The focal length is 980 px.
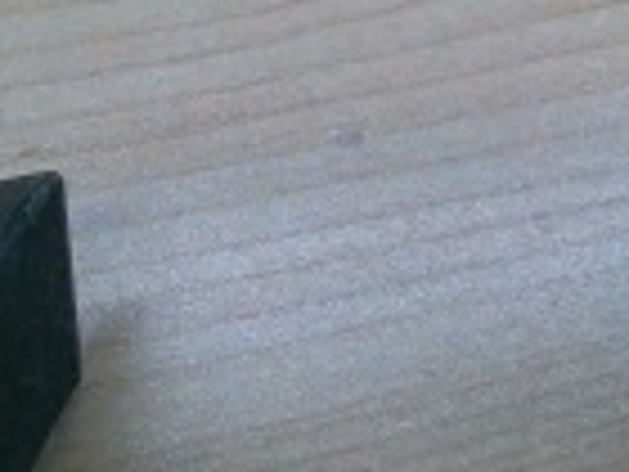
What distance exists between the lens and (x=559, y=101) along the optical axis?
123 mm

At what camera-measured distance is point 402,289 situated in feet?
0.365

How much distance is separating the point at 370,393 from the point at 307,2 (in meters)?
0.055

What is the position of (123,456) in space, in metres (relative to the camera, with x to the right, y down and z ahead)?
(-0.020, 0.023, 0.104)

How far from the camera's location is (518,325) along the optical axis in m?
0.109

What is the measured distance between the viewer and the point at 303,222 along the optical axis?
0.116 meters

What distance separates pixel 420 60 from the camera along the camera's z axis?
0.127 metres

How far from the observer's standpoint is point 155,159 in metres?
0.120

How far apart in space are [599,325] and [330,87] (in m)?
0.044

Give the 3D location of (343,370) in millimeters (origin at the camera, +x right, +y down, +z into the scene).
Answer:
(3, 14, 107)

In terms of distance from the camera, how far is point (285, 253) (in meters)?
0.114

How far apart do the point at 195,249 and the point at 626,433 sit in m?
0.052

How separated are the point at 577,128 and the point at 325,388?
4.6 centimetres

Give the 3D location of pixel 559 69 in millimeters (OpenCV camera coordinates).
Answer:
(32, -22, 125)

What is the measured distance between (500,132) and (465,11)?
20 millimetres

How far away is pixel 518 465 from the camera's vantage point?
102 millimetres

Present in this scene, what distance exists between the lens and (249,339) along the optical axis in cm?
10.9

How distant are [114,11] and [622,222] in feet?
0.235
